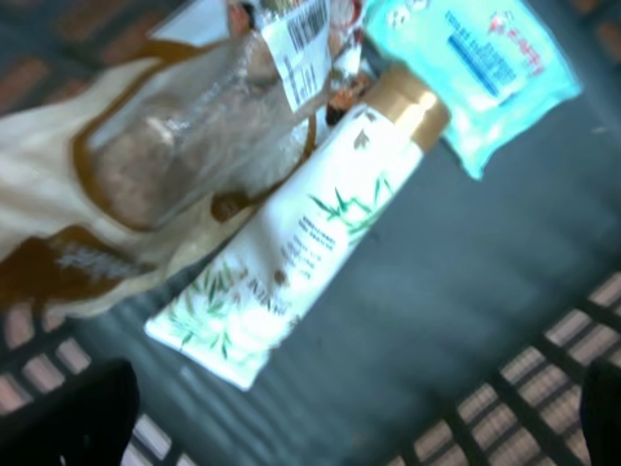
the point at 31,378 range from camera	0.23 metres
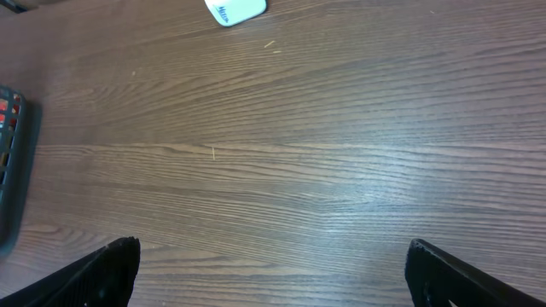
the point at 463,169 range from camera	0.31 metres
